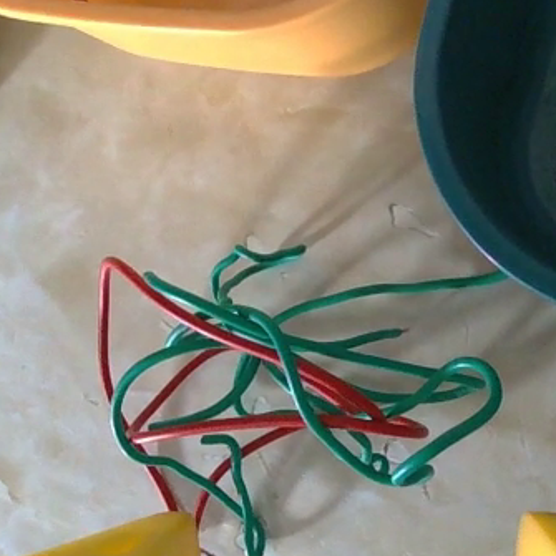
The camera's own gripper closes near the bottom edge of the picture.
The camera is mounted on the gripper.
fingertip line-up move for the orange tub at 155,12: Left: 48 mm, up: 67 mm
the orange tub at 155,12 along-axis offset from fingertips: 103 mm
